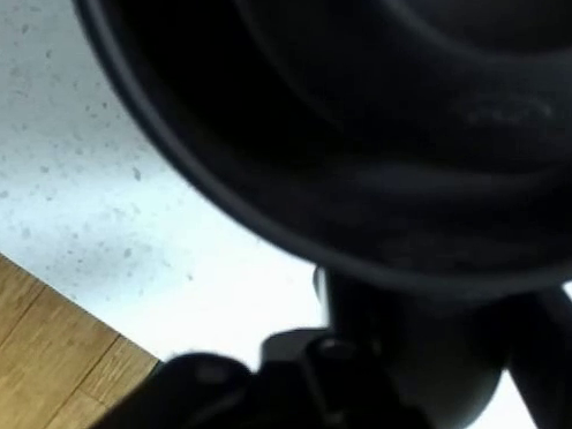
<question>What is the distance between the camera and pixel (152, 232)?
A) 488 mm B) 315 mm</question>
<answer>B</answer>
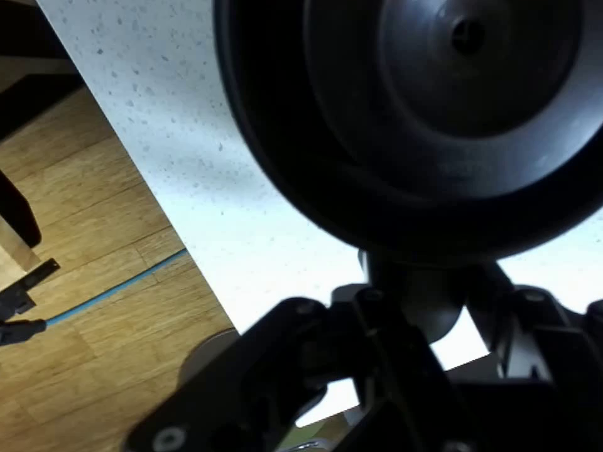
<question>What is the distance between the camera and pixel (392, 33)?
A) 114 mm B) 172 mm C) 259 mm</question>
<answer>A</answer>
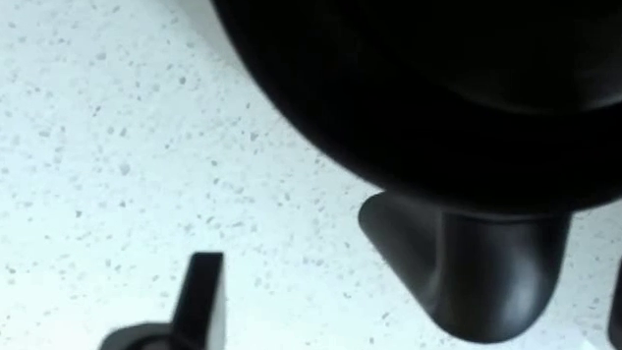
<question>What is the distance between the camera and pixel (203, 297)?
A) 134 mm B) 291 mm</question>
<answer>A</answer>
